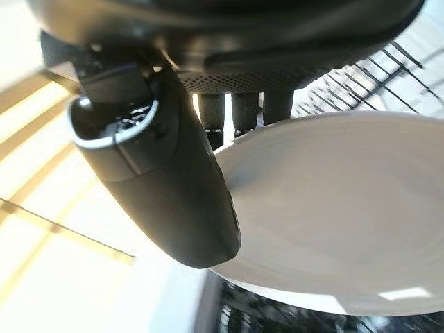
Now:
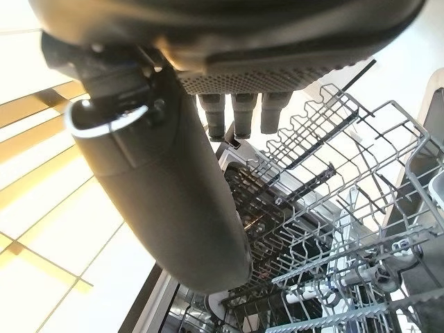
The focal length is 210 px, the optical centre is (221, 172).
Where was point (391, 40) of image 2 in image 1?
on the gripper
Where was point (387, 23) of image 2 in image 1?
on the gripper
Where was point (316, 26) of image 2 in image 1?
on the gripper
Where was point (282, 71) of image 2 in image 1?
on the gripper
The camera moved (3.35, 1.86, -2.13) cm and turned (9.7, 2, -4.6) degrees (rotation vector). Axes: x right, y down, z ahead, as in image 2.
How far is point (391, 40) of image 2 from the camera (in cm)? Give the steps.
Match in image 1: it moves with the camera, so can't triangulate
Depth ≈ 4.9 cm
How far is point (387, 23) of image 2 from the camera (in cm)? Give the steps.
Match in image 1: it moves with the camera, so can't triangulate
Depth ≈ 4.3 cm
